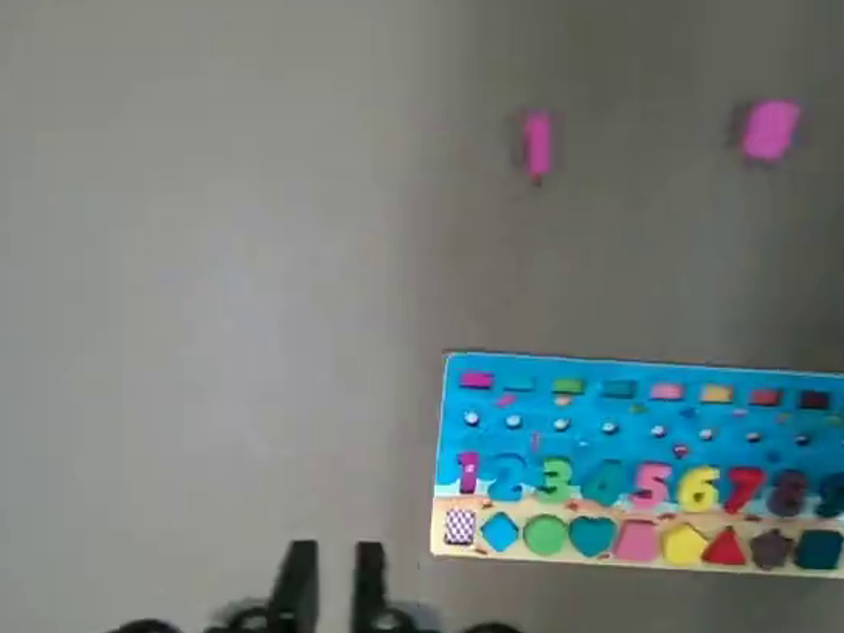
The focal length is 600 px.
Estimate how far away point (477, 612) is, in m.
0.531
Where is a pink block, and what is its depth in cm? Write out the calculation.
Position in the image: (773, 121)
Endpoints: (746, 121), (791, 135)
Size in the image = √((791 − 746)² + (135 − 121)²) = 47 px
Physical size ≈ 3.0 cm
Depth = focal length × physical size / size in the image = 600 × 3.0 / 47 = 38.3 cm
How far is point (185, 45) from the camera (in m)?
0.404
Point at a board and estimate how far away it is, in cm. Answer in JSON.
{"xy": [576, 460], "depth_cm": 48.0}
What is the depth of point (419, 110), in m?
0.411
